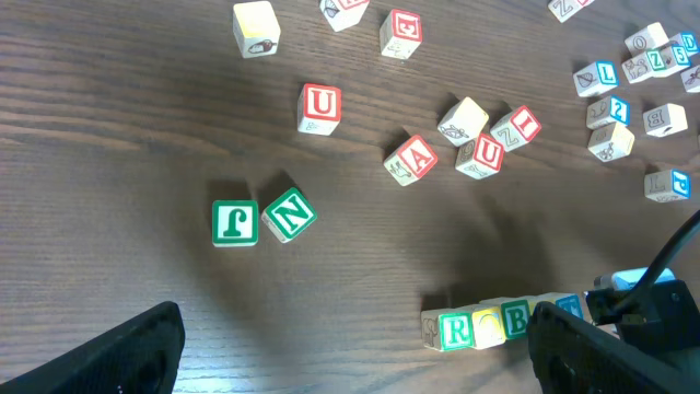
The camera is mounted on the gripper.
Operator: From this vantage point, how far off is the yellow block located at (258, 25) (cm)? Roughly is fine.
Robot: roughly 28 cm
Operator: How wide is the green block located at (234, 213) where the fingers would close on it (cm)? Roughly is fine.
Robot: roughly 3 cm
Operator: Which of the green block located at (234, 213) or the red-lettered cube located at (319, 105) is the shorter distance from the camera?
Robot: the green block
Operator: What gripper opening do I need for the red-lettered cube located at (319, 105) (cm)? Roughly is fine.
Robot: roughly 3 cm
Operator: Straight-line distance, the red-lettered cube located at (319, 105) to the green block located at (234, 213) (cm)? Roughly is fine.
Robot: roughly 11 cm
